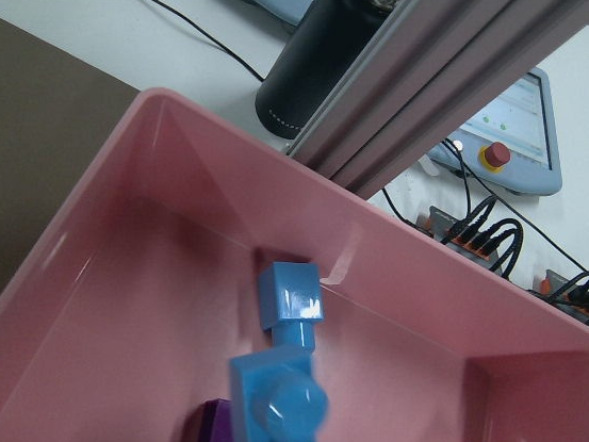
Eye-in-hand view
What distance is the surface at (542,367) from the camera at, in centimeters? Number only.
34.5
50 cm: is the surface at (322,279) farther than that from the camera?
no
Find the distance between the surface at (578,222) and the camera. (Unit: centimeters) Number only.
68.5
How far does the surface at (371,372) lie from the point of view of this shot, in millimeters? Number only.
344
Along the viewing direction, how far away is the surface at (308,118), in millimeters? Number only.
499
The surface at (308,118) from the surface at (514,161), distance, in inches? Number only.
11.5
